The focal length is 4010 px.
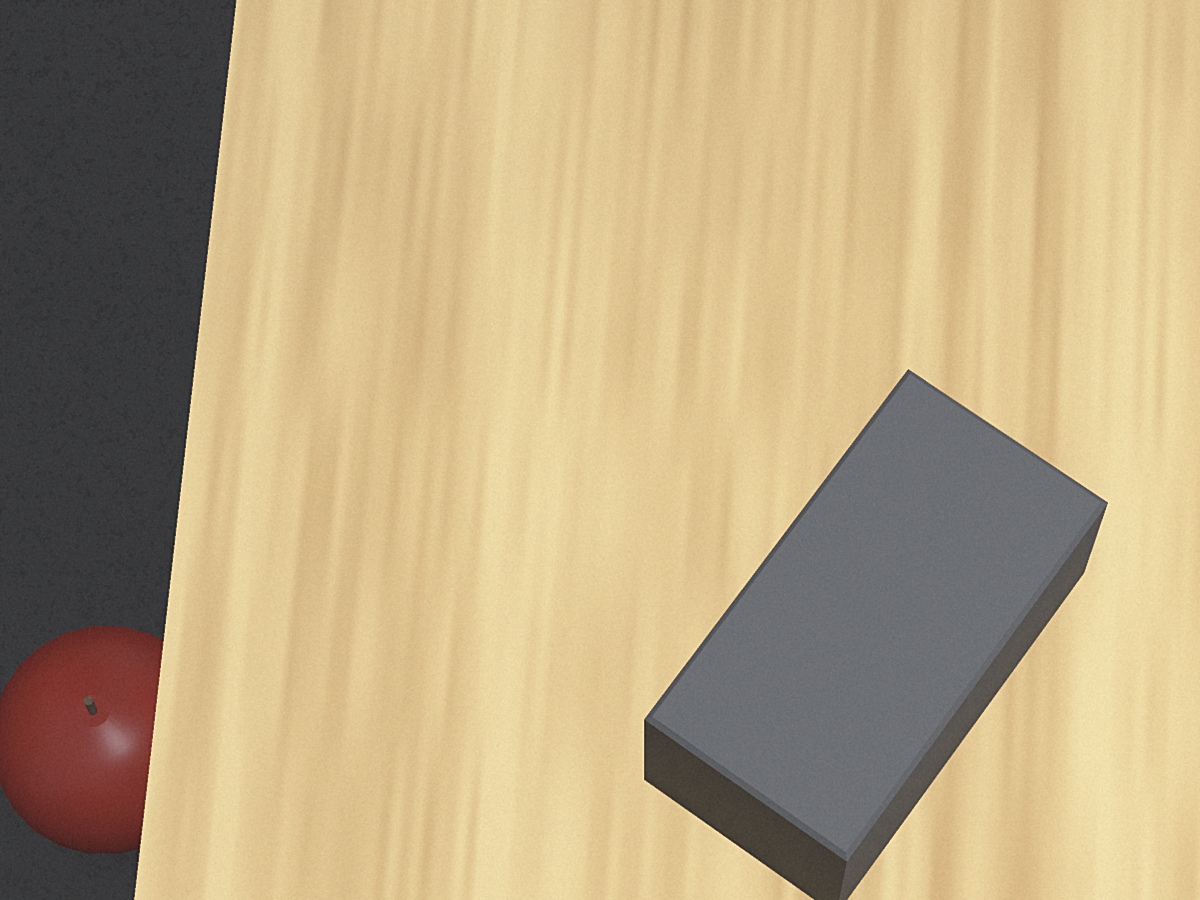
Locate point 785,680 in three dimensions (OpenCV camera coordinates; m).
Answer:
(0.025, 0.031, 0.548)

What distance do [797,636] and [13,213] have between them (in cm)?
69.0

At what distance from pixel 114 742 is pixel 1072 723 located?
547 millimetres

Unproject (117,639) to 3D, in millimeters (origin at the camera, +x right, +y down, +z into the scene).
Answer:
(-133, 52, 1105)

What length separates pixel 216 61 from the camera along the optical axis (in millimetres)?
1219

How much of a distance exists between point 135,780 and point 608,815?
0.530 metres

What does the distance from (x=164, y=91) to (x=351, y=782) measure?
2.176 ft

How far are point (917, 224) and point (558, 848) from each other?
0.363 feet

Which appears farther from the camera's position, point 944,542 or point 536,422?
point 536,422

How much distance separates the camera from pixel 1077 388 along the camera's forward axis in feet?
1.960

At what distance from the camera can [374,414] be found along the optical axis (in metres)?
0.597

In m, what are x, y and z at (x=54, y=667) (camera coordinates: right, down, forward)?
(-0.149, 0.060, 1.098)

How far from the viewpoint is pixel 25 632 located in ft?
3.801

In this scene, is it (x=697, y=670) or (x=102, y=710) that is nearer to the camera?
(x=697, y=670)

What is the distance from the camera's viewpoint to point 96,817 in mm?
1092

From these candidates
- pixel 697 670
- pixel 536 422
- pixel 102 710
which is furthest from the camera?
pixel 102 710

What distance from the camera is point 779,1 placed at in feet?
2.032

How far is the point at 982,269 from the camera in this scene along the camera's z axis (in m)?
0.604

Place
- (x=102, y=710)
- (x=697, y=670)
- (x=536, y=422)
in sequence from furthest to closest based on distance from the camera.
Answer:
(x=102, y=710)
(x=536, y=422)
(x=697, y=670)

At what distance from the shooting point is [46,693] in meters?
1.094

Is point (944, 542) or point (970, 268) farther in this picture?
point (970, 268)

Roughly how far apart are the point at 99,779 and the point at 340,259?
0.505m

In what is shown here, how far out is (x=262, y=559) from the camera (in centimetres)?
59.0
